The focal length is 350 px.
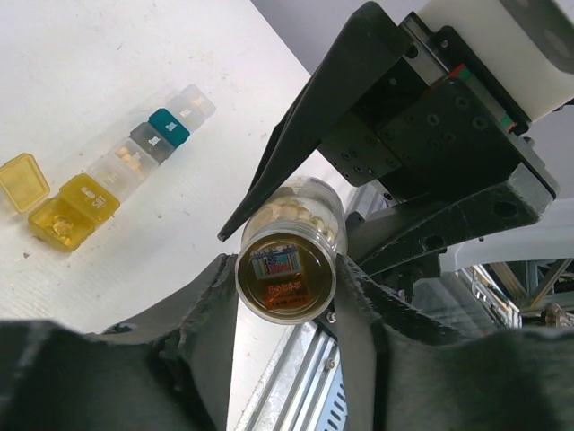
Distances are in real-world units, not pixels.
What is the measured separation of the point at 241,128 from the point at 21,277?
0.951ft

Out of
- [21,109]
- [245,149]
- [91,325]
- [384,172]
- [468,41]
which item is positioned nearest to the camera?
[468,41]

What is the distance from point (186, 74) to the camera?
42.9 centimetres

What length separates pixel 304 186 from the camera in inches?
7.18

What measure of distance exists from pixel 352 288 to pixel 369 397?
0.101 ft

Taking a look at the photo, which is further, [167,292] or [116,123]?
[116,123]

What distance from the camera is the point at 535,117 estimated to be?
0.13 meters

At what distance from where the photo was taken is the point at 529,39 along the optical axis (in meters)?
0.11

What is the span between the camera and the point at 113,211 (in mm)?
296

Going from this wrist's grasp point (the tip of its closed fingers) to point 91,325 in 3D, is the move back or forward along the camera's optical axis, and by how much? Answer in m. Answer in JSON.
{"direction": "forward", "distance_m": 0.128}

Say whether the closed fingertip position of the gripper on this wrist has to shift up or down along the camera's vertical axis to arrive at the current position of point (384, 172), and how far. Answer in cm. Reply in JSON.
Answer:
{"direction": "up", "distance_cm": 4.2}

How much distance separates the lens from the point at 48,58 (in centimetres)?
32.7

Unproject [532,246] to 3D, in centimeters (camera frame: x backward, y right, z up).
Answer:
(-34.4, 24.2, -2.7)

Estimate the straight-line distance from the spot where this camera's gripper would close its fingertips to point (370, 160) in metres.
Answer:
0.07

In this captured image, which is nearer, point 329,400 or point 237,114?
point 329,400

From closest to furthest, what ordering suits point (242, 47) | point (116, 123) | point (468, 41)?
point (468, 41) → point (116, 123) → point (242, 47)

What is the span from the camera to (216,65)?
469mm

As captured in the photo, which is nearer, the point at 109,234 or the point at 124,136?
the point at 109,234

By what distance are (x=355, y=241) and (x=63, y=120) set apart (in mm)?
291

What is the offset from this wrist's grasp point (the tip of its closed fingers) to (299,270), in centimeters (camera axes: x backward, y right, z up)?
(1.5, 0.4, -0.2)

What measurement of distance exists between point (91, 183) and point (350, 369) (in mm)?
267

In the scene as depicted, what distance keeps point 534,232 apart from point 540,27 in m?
0.30

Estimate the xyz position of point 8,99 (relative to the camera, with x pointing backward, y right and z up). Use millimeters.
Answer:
(-293, -235, 101)

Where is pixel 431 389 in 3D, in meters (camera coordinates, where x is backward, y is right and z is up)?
(-0.053, 0.022, -0.026)

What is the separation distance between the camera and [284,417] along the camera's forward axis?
359 millimetres

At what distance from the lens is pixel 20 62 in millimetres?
310

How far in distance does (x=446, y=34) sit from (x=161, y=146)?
0.942 ft
